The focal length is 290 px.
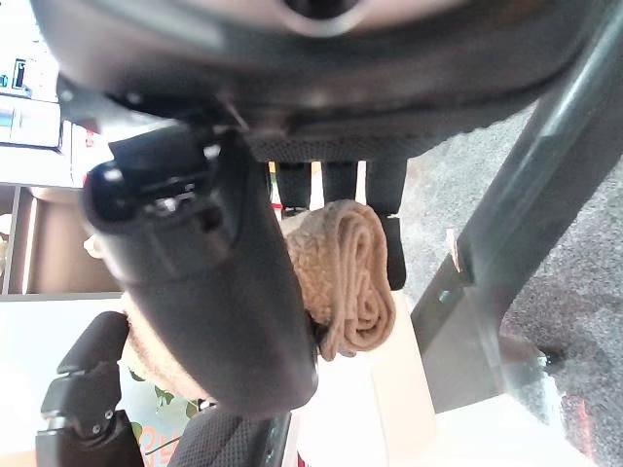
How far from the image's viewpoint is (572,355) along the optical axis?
1.508ft

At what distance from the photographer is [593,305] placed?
440 millimetres

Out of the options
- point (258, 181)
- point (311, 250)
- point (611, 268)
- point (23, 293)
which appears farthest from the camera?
point (23, 293)

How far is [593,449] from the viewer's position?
42.4 cm

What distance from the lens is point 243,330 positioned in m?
0.065

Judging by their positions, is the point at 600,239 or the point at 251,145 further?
the point at 600,239

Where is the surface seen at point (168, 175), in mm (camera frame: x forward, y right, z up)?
(53, -26, 12)

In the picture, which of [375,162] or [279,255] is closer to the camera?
[279,255]

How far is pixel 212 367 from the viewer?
0.229ft

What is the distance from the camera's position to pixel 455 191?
703 millimetres

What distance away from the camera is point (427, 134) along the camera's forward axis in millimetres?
62

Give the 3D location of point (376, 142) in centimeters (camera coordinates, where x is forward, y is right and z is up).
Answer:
(6.9, 1.5, 2.4)

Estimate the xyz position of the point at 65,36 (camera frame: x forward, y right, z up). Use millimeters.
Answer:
(42, -35, 30)

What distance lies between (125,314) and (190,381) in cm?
6.9

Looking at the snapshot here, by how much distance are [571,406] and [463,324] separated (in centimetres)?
35.0

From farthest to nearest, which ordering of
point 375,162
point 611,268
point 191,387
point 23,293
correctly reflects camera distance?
point 23,293
point 611,268
point 191,387
point 375,162

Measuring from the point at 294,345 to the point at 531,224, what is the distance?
0.800ft

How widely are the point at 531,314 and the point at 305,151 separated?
0.621m

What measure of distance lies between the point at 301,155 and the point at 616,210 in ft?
1.859

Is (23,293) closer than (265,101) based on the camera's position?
No

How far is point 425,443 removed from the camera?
10.30 inches

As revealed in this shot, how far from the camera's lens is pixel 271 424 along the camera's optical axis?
0.169m

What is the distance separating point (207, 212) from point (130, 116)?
0.021 metres
